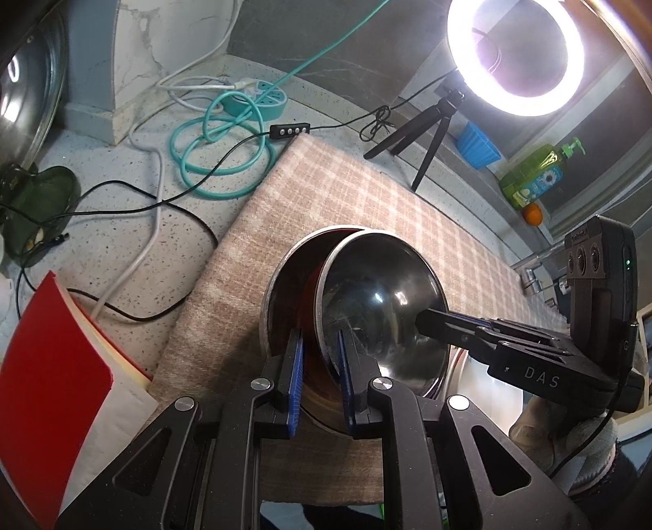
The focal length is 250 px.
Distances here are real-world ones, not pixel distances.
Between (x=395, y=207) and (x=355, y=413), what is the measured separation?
12.22 inches

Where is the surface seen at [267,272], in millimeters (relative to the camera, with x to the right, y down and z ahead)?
(-48, 2, 217)

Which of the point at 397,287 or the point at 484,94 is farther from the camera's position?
the point at 484,94

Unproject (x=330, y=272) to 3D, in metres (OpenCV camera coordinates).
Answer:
(0.005, 0.002, 0.161)

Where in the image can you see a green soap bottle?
(537, 175)

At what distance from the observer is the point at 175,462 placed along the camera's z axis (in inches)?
1.61

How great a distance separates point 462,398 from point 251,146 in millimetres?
362

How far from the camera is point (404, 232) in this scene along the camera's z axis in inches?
12.52

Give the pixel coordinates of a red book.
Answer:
(53,367)

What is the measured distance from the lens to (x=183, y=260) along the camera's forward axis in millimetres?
215

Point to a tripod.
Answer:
[513, 53]

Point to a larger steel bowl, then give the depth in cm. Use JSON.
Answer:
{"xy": [285, 297], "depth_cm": 14.1}

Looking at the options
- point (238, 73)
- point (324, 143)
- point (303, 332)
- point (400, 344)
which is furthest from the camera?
point (238, 73)

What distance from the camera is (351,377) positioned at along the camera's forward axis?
83mm

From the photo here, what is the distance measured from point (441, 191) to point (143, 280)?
1.883ft

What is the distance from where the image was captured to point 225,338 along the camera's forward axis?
0.584ft

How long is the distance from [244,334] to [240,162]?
22.4 centimetres

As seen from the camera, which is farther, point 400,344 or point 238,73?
point 238,73

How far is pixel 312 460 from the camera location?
0.164 meters

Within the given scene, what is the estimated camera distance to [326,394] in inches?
4.67

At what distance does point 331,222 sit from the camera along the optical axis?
0.885 ft
